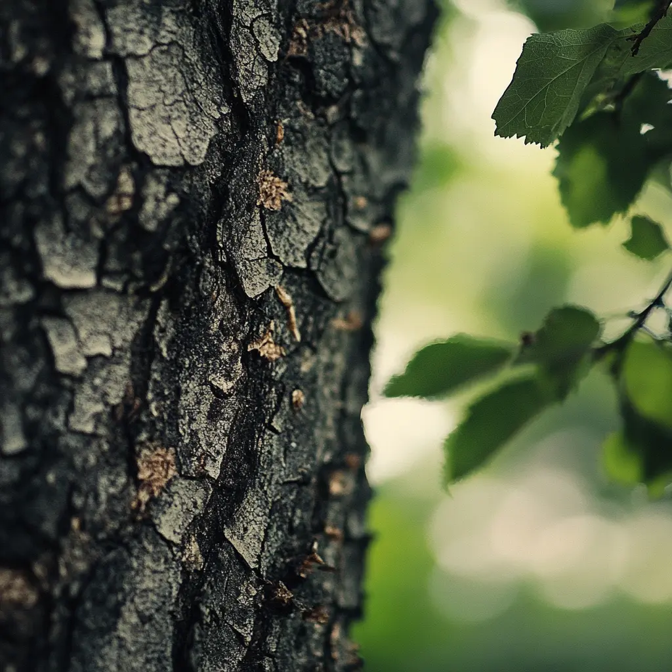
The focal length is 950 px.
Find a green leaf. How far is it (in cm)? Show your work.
Position in the image: (449, 366)
Opposite edges: (384, 389), (512, 344)
Apparent size = √((512 - 384)² + (389 - 344)²) = 136 px
True size ≈ 5.0 cm
Distance = focal length · true size / apparent size = 950 · 5.0 / 136 = 34.9 cm
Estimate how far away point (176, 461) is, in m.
0.298
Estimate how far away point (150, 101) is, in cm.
28.5
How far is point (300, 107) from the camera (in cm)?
34.2
